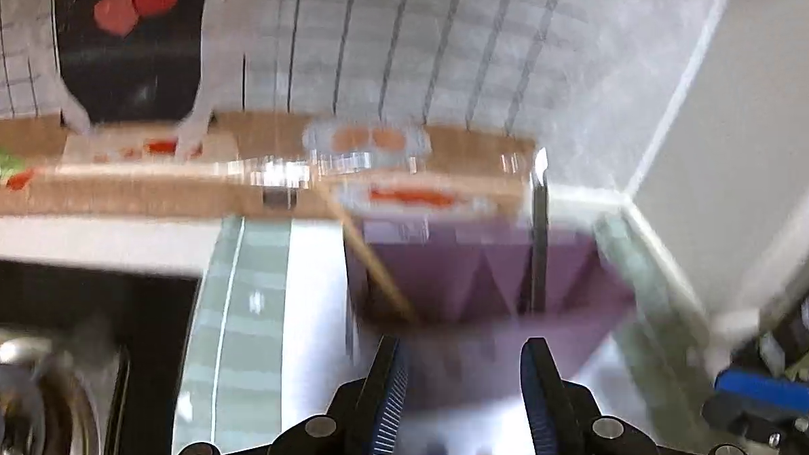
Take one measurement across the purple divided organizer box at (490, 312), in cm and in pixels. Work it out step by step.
Physical size ~ 12.6 cm
Edges: (490, 222), (490, 400)
Size in the image = 400 - 222 = 178 px
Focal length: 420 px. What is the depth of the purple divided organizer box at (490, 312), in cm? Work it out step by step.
Depth = focal length * physical size / size in the image = 420 * 12.6 / 178 = 29.7 cm
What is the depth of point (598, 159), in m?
0.440
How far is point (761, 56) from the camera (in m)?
0.290
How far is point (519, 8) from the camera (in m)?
0.308
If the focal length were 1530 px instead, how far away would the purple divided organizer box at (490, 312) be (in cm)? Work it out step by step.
Depth = focal length * physical size / size in the image = 1530 * 12.6 / 178 = 108.3 cm
